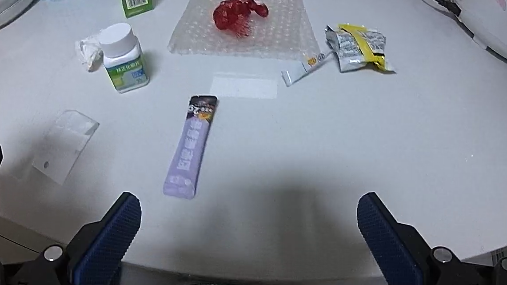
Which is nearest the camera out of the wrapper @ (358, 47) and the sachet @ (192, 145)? The sachet.
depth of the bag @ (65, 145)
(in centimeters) About 24.2 centimeters from the camera.
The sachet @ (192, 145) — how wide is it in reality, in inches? It measures about 1.0 inches.
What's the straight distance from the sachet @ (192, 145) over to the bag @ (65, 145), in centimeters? Around 14.4 centimeters.
